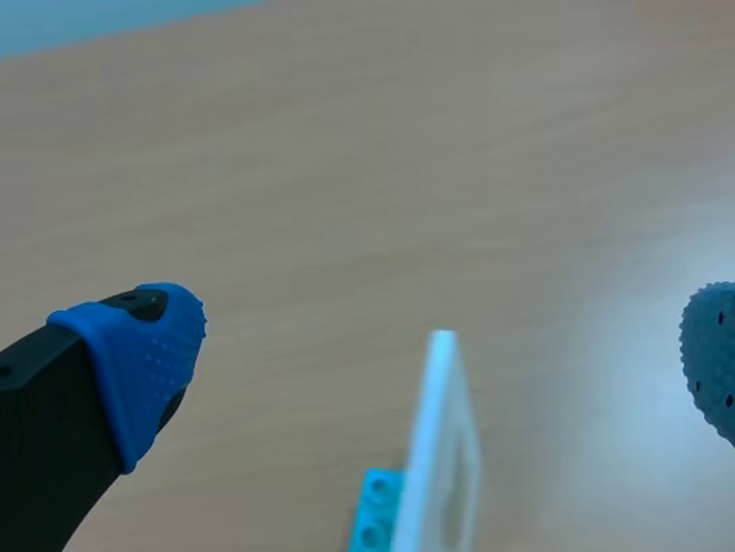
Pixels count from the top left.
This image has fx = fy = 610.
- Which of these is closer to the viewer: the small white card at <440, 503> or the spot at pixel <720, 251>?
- The small white card at <440, 503>
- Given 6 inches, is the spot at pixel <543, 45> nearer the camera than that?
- No
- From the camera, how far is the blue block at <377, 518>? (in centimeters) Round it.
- ~19 centimeters
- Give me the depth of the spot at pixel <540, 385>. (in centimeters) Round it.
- ~23 centimeters
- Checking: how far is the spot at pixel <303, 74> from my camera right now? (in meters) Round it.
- ~0.37 meters
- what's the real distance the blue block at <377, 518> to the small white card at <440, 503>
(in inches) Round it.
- ~2 inches
